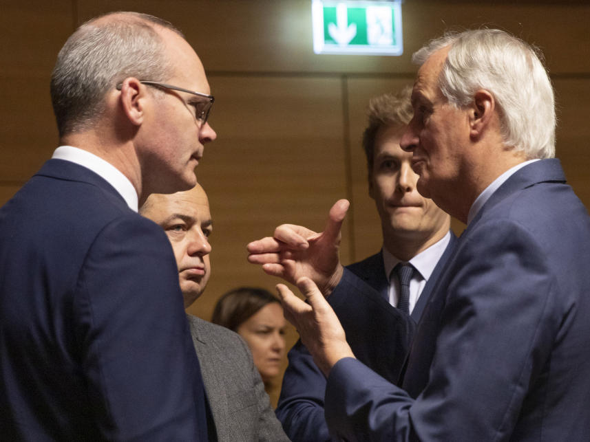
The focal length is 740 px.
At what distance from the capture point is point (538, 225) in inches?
55.7

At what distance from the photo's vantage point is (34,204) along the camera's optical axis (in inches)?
51.1

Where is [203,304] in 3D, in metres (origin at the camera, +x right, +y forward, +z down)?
(-0.54, 4.35, 0.49)

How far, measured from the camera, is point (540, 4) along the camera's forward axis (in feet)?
15.6

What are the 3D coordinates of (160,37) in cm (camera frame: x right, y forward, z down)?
(-28, 154, -38)

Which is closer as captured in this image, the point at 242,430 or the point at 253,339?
the point at 242,430

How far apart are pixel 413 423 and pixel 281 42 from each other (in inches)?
133

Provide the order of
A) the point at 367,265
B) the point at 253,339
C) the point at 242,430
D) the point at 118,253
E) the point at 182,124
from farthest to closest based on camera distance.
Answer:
the point at 253,339, the point at 367,265, the point at 242,430, the point at 182,124, the point at 118,253

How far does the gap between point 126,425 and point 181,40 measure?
843mm

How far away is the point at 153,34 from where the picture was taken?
1.54 m

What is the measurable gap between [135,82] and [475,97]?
2.39 ft

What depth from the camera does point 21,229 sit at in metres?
1.27

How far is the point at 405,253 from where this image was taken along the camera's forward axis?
2.53m

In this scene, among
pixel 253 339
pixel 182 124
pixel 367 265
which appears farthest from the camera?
pixel 253 339

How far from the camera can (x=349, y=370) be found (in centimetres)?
158

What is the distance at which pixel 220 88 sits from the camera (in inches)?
172

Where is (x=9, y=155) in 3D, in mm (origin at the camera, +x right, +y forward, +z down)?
(-1558, 4030, -360)

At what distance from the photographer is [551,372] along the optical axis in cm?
140

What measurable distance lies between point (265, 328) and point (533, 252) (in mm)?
2824

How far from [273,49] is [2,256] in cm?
339

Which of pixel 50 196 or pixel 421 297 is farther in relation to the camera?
pixel 421 297

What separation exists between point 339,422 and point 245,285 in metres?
2.85

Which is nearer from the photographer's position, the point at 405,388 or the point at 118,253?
the point at 118,253
